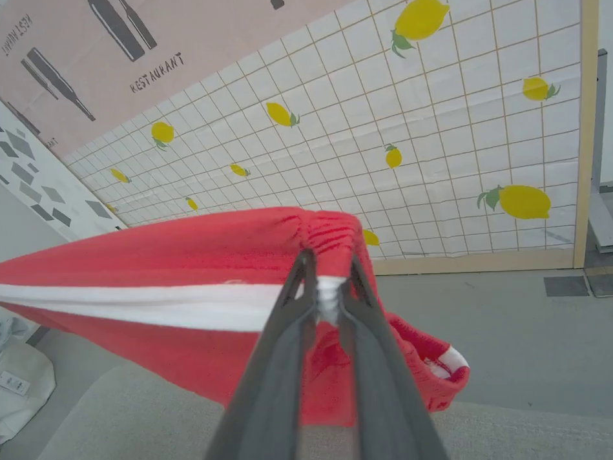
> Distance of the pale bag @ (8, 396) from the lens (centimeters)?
111.5
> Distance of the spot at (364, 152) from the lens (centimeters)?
61.3
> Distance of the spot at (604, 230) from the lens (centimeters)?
58.0
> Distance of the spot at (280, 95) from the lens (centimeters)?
58.9
